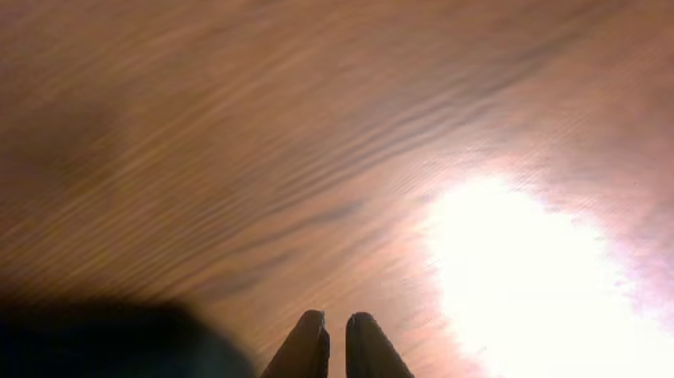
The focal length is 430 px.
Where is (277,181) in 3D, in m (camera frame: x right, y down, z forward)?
(-0.024, -0.003, 0.176)

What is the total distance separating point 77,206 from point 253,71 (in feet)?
0.28

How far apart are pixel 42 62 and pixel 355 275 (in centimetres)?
14.7

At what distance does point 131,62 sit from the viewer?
0.512 feet

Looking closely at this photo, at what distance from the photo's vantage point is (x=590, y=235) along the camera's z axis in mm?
217

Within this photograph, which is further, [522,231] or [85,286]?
[522,231]

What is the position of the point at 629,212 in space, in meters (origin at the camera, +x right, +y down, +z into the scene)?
(0.151, 0.012, 0.220)

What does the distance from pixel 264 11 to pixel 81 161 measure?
9.0cm

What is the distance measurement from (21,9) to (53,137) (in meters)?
0.04

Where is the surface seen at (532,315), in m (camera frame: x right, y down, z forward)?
(0.099, 0.064, 0.218)

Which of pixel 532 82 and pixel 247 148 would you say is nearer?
pixel 247 148

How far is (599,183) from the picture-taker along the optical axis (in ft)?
0.69

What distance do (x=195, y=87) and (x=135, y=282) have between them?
0.267 ft

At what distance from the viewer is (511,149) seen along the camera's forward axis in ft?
0.65

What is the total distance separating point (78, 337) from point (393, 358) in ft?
0.51

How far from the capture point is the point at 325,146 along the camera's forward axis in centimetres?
17.8

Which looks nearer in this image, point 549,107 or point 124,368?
point 124,368

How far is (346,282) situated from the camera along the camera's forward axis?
0.19 metres

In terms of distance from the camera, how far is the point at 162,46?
0.16 meters

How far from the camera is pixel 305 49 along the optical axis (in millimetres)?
169

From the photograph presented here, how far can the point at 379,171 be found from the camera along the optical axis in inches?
7.30
